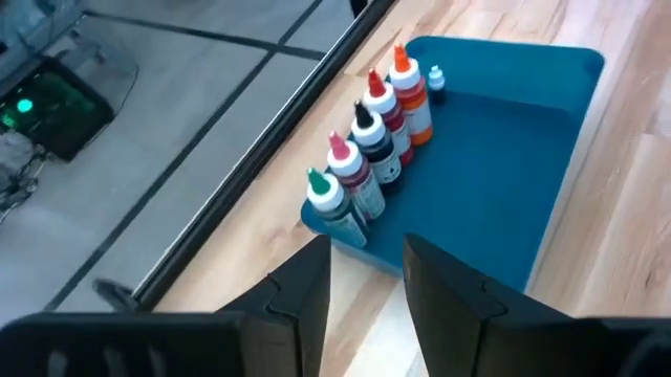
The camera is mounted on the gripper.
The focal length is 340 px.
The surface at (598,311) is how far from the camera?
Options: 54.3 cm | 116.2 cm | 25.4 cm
25.4 cm
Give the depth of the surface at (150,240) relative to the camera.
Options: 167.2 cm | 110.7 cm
167.2 cm
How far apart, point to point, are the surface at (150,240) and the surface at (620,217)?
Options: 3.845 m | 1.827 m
1.827 m
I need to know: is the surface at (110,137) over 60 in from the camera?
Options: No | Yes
Yes
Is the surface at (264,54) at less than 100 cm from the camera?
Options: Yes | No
No
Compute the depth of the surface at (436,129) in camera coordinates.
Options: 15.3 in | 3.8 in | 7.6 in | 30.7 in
15.3 in
